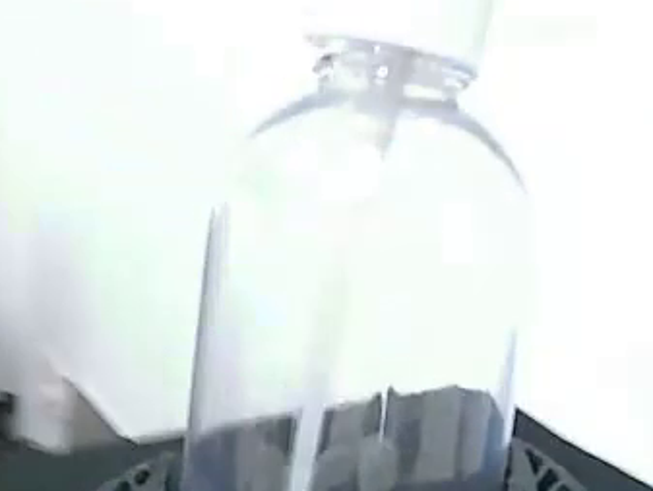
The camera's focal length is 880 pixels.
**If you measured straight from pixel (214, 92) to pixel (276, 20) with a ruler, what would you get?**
I get 11.1 cm.

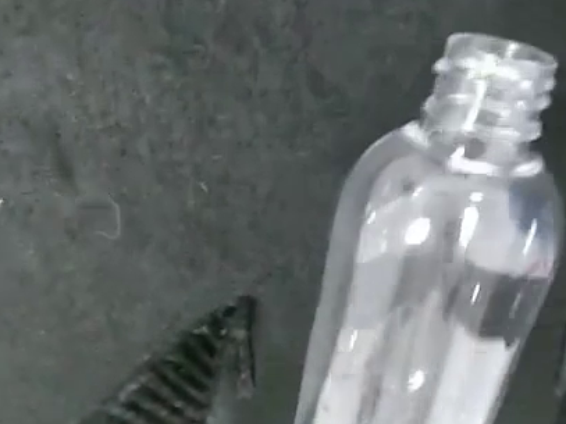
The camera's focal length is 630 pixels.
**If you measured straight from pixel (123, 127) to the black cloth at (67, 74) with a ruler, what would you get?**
I get 1.5 cm.

